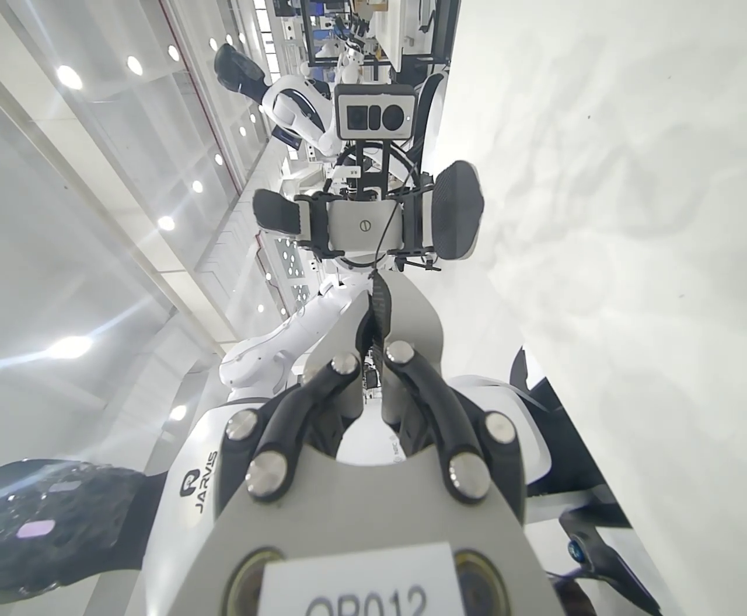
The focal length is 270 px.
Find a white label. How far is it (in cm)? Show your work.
Position in the image: (413, 580)
Edges: (262, 579), (456, 579)
Size in pixels = 456 - 262 = 194 px
Physical size ~ 3.2 cm
Depth = focal length * physical size / size in pixels = 270 * 3.2 / 194 = 4.5 cm
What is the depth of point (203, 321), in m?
4.476
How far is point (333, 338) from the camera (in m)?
0.101
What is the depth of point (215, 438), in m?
0.413
